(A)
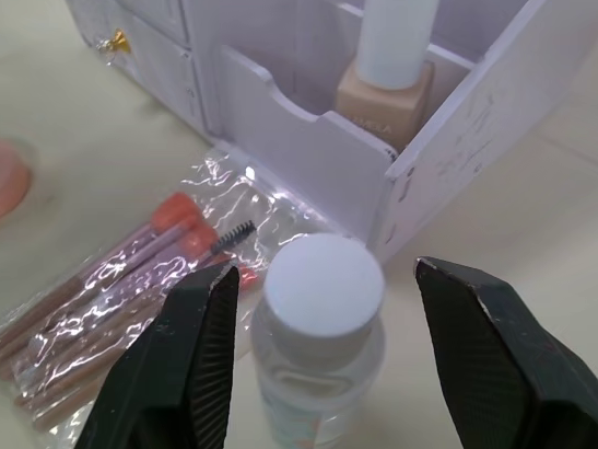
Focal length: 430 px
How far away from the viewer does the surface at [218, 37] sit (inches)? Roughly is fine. 8 in
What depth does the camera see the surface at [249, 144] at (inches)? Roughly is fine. 9 in
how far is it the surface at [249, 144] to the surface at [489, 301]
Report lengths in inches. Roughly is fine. 7 in
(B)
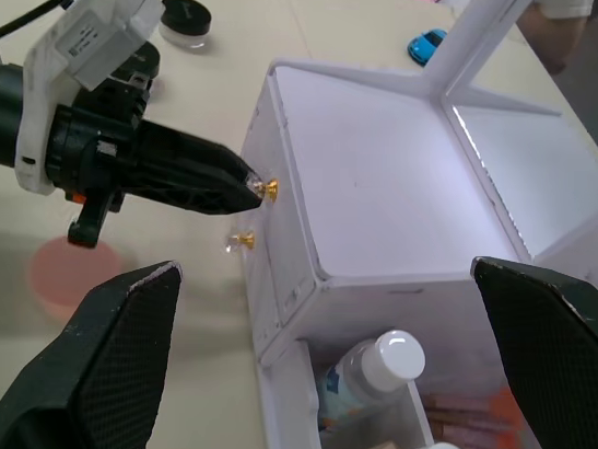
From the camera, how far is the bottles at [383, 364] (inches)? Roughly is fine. 7 in
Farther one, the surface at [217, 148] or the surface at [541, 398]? The surface at [217, 148]
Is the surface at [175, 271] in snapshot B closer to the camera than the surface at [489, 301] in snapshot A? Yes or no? No
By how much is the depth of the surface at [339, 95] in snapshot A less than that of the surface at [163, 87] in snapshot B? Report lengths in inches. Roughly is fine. 9 in
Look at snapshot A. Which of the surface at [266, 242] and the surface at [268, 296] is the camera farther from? The surface at [266, 242]
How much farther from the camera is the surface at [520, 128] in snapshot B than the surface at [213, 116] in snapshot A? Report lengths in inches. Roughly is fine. 4 in
